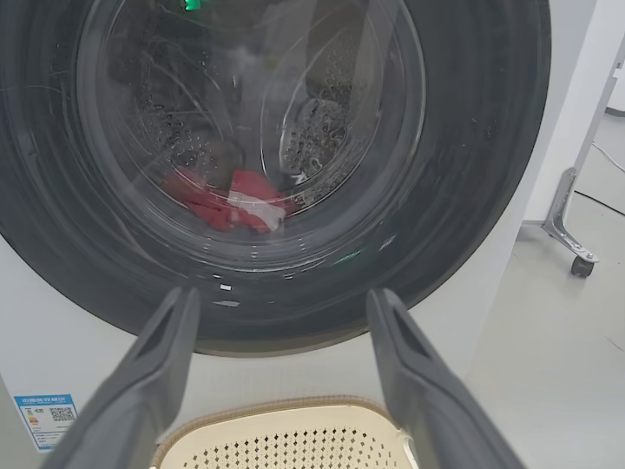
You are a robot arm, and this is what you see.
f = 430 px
**How much farther away does the spot at pixel [577, 295] sit than the spot at pixel [611, 346]?
1: 7.4 centimetres 2: 13.3 centimetres**
2

**If I'm looking through this camera, how far away is the spot at pixel [75, 244]?
1: 49.5 centimetres 2: 17.3 centimetres 3: 34.9 centimetres 4: 24.6 centimetres**
3

**closer to camera: the spot at pixel [59, 219] or the spot at pixel [276, 432]?
1: the spot at pixel [276, 432] 2: the spot at pixel [59, 219]**
2

**Distance of the spot at pixel [78, 57] from the lens?
1: 60.0 centimetres 2: 31.5 centimetres**
2

**What is the distance between the camera and the spot at pixel [112, 48]?
1: 58.5 centimetres 2: 32.7 centimetres**
2

**How far do you reckon the spot at pixel [75, 244] is from the spot at pixel [276, 432]?
1: 17.0 centimetres 2: 30.3 centimetres**
2

